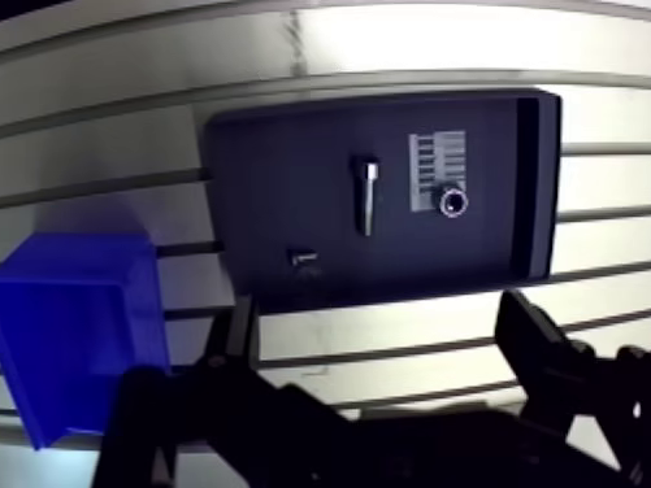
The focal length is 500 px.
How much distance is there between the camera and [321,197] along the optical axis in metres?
0.307

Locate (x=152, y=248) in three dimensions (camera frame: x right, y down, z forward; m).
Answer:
(-0.113, 0.003, 0.314)

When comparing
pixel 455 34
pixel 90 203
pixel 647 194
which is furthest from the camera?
pixel 647 194

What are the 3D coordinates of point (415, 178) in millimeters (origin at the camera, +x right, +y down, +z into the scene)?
(56, -41, 305)

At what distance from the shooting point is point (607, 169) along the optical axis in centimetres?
31.7

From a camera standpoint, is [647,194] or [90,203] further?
[647,194]

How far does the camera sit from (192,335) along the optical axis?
1.150ft

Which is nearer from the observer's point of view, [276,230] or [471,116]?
[471,116]

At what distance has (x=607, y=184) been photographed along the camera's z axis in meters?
0.322

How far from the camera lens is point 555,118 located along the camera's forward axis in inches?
10.68

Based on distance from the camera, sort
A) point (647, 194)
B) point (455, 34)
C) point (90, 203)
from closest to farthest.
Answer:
point (455, 34), point (90, 203), point (647, 194)

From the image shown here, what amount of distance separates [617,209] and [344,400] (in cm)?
26.3

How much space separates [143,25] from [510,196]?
256mm

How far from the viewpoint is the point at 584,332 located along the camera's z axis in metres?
0.380

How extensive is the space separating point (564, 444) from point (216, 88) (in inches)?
10.43

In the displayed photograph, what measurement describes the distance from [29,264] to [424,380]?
0.984ft

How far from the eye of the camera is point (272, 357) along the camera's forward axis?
36.3 centimetres

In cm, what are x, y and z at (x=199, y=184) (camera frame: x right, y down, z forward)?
(-7.9, -3.7, 30.5)

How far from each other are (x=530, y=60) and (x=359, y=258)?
17.3 centimetres

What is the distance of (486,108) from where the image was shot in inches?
11.37

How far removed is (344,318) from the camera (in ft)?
1.154

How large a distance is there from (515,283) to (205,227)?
0.210 meters

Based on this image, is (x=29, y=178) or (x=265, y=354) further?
(x=265, y=354)
